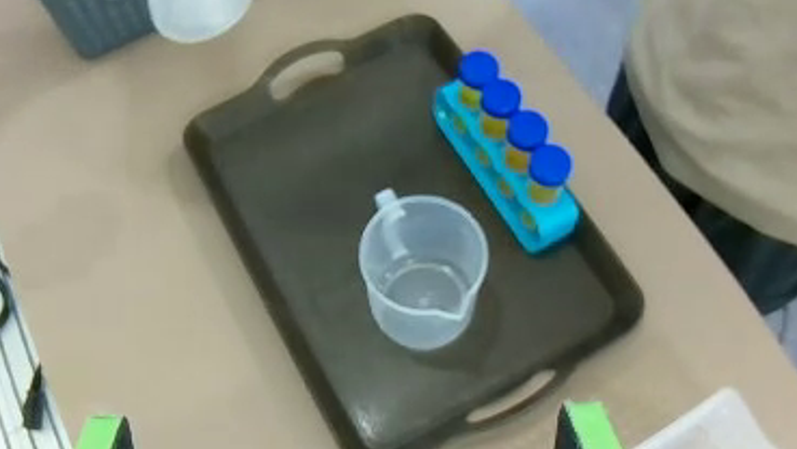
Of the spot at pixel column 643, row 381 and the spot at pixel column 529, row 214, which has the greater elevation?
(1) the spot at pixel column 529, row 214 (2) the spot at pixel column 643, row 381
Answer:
(1) the spot at pixel column 529, row 214
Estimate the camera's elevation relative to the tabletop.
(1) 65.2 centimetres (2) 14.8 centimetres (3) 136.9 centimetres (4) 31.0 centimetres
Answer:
(1) 65.2 centimetres
